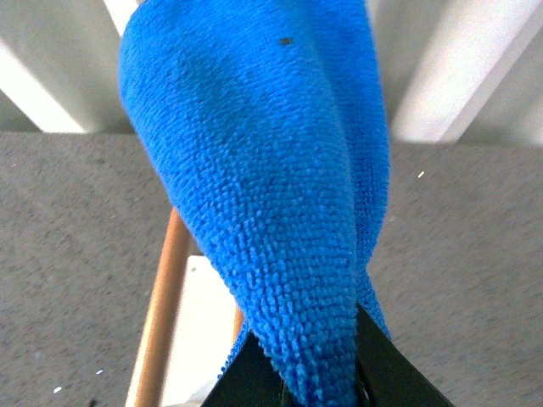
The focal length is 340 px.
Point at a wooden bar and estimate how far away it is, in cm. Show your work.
Pixel: (161, 313)
Opposite edges: (148, 306), (177, 311)
Size in pixels = √((177 − 148)² + (311 − 306)²) = 29 px
True size ≈ 1.4 cm
Depth = focal length × true size / size in pixels = 340 × 1.4 / 29 = 16.4 cm
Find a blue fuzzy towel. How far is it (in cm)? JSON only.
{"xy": [263, 170], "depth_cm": 7.5}
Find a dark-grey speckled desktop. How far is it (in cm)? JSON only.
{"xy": [459, 254], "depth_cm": 32.6}
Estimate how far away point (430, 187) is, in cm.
36.6
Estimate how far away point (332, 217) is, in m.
0.072
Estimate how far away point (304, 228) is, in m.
0.069
